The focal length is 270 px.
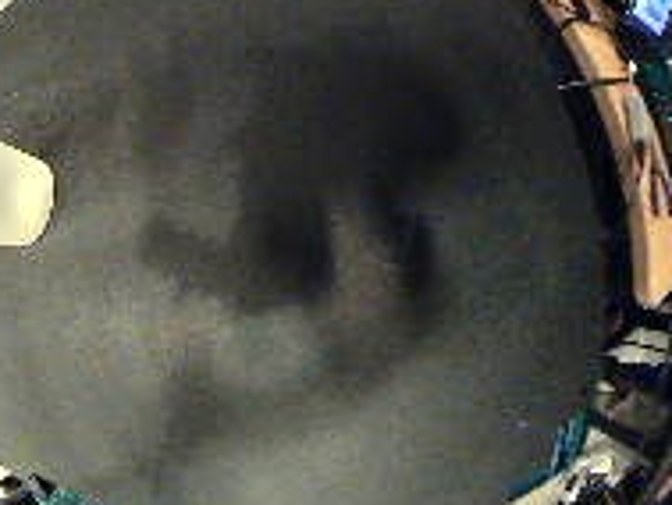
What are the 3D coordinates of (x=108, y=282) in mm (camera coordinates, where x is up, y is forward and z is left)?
(-25, 145, 153)

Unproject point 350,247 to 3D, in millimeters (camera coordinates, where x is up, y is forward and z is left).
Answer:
(3, 164, -9)

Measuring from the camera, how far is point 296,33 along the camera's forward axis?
0.167 m

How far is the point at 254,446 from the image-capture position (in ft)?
0.492

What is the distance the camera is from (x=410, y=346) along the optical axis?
0.164 meters

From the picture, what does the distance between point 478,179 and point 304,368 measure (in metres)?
0.166

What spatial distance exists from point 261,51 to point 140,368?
0.800ft

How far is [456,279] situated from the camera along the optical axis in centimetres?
16.9

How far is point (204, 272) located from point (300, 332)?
0.069 m

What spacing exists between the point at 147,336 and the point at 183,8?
27.7cm

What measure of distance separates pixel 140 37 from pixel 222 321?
25.3 centimetres

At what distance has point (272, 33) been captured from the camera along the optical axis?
0.542 feet

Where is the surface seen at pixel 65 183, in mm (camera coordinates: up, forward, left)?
(50, 142, 210)

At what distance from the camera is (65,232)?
0.461ft

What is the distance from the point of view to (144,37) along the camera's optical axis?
15.2cm

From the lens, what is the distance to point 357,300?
0.162 m

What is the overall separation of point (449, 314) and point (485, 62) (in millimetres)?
205

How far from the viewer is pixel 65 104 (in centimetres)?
14.1
